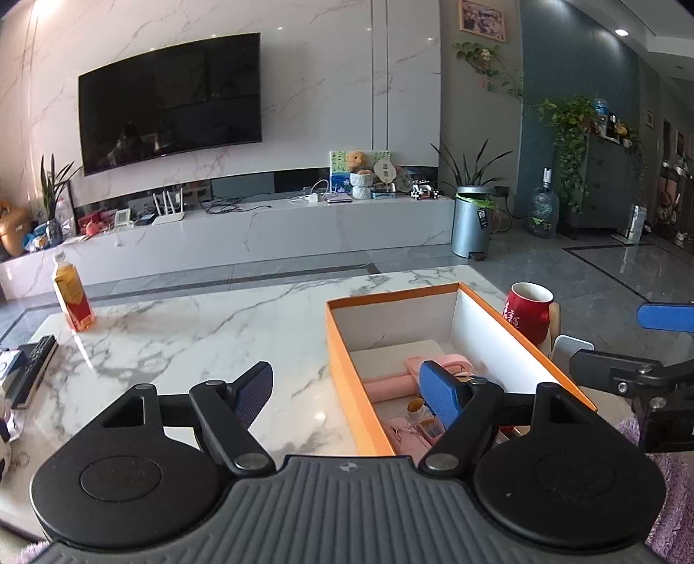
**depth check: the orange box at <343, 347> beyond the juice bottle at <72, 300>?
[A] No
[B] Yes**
A

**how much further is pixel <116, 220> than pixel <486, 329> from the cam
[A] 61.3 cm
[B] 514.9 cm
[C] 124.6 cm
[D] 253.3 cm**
C

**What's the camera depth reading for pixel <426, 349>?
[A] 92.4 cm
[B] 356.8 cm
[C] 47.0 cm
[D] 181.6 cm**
C

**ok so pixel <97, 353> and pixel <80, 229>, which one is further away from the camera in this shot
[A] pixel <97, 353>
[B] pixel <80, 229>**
B

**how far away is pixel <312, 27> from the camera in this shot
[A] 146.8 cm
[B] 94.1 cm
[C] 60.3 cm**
A

